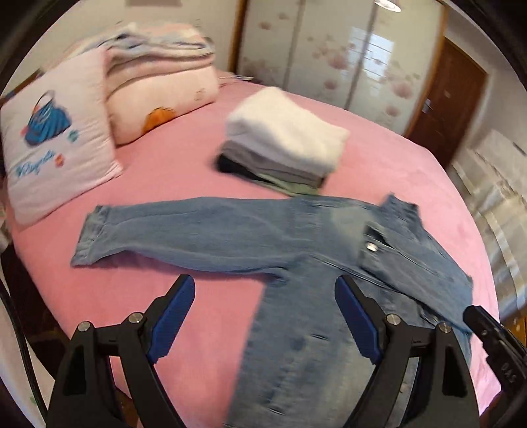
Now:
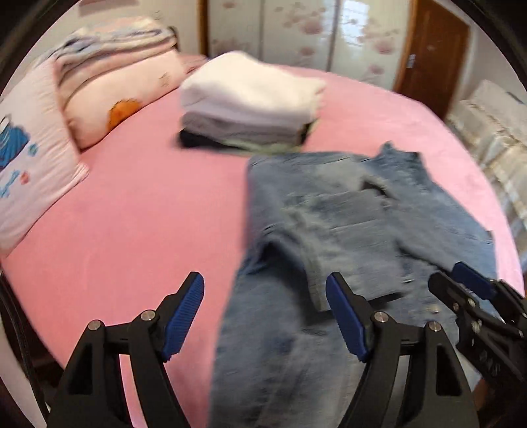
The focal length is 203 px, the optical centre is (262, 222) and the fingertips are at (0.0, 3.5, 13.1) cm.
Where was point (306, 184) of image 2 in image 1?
[320, 223]
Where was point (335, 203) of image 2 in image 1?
[342, 241]
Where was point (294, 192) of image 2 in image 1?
[309, 228]
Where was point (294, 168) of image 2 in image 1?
[312, 208]
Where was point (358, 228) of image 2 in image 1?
[357, 264]
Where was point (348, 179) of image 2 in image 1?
[354, 223]
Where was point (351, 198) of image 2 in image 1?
[355, 239]
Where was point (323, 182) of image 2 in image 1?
[334, 223]
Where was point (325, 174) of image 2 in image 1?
[336, 217]
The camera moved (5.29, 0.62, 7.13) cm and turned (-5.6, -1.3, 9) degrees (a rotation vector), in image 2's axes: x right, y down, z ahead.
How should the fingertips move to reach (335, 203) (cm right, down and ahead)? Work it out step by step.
In image 1: (342, 241)
Lens distortion: too large to triangulate
Estimated depth: about 28.8 cm
Right of the camera: about 10.9 cm
Down from the camera: about -2.9 cm
Offset = (right, down, depth) - fingertips = (10.9, -2.9, 28.8) - (0.0, 3.5, 13.1) = (10.9, -6.4, 15.7) cm
If I closed now, would that point be between the fingertips? no
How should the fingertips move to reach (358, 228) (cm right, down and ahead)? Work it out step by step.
In image 1: (357, 264)
Lens distortion: small
With the camera's turn undone = (357, 264) rotated by (5.6, 1.3, -9) degrees = (365, 228)
Disparity in x = 365 - 358 = 7 px, too small to triangulate
Estimated depth: about 26.2 cm
Right of the camera: about 13.5 cm
Down from the camera: about 0.9 cm
Offset = (right, down, depth) - fingertips = (13.5, 0.9, 26.2) - (0.0, 3.5, 13.1) = (13.5, -2.6, 13.1) cm
If I closed now, would that point be between the fingertips? no
